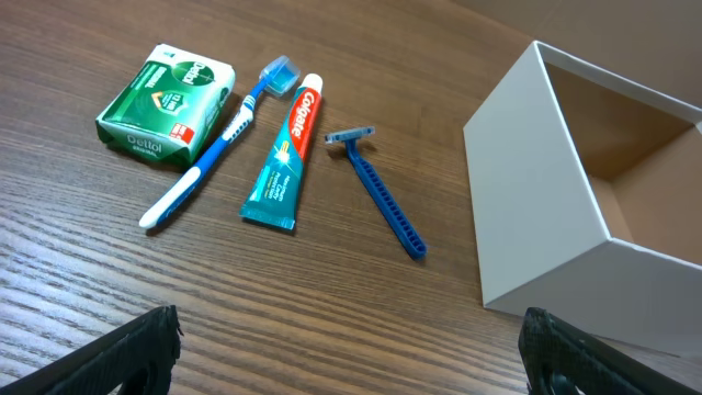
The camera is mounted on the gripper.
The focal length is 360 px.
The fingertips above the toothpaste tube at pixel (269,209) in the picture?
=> No.
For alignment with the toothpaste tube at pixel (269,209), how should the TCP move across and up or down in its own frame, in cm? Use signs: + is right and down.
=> (-5.2, 3.4)
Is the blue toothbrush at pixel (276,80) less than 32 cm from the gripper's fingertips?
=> Yes.
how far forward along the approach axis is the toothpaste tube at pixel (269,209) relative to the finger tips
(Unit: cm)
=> 13.0
